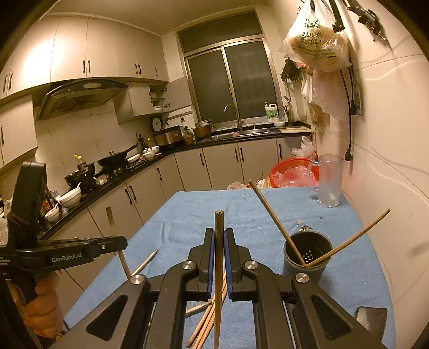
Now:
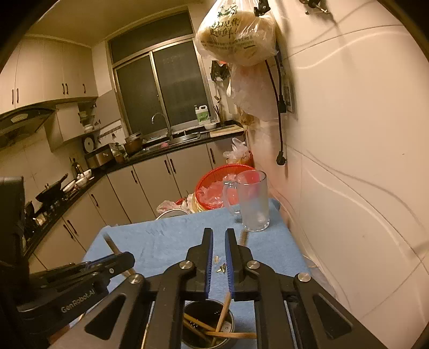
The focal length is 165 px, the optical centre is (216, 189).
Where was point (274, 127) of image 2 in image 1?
[343, 128]
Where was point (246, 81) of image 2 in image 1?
[324, 84]
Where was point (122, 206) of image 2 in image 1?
[183, 186]
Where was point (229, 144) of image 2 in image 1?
[298, 142]
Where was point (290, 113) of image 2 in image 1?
[359, 115]
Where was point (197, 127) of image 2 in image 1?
[266, 123]
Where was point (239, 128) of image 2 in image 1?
[306, 129]
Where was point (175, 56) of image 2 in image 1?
[246, 53]
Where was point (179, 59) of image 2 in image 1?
[250, 57]
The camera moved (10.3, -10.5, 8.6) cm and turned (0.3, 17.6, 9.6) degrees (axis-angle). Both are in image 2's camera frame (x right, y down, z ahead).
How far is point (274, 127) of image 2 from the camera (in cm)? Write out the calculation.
Same point in image 1: (343, 128)
Lens distortion: too large to triangulate
Estimated depth ≈ 62.1 cm
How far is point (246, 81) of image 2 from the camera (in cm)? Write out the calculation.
Same point in image 1: (324, 84)
Lens distortion: too large to triangulate
Estimated depth ≈ 48.2 cm
